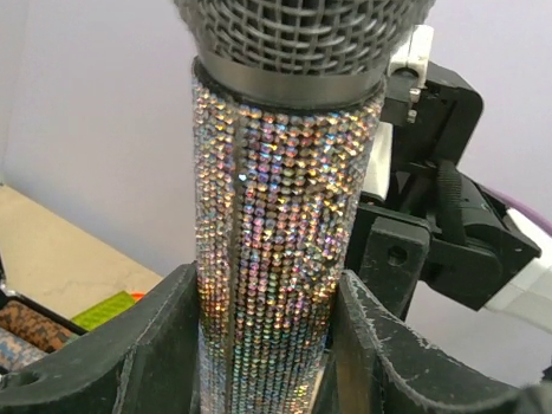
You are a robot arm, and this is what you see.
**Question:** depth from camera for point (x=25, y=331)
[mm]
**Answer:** about 641 mm

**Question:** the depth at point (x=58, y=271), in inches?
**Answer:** about 31.2 in

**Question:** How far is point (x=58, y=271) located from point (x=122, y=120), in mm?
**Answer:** about 254 mm

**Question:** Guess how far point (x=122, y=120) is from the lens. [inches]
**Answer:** about 31.9 in

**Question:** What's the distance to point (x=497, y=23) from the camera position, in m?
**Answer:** about 0.588 m

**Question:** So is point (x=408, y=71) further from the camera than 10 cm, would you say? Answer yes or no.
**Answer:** yes

